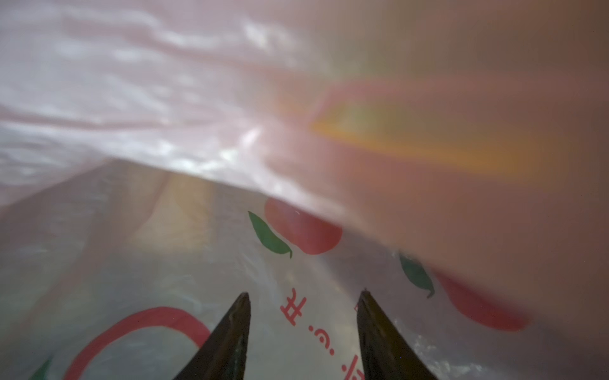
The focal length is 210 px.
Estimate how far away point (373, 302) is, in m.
0.084
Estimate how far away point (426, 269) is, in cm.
13.1
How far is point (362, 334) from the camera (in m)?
0.088
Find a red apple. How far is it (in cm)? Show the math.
Pixel: (483, 310)
Edges: (470, 318), (482, 296)
Apparent size = sqrt((482 - 470)**2 + (318 - 296)**2) = 25 px
Actual size ~ 1.3 cm
Depth = focal length * actual size / apparent size = 210 * 1.3 / 25 = 10.9 cm
